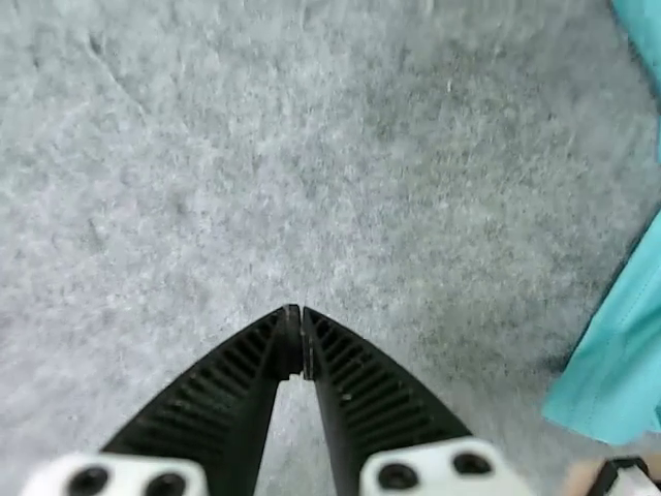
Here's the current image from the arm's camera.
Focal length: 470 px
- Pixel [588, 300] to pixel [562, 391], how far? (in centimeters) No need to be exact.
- About 4 cm apart.
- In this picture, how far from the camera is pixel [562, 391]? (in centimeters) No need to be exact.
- It's about 21 cm away.
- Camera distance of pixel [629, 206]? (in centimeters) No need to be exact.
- That's 21 cm.
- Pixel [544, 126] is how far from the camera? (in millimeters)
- That's 200 mm.
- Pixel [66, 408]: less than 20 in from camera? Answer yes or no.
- Yes
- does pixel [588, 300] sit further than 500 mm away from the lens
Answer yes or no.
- No
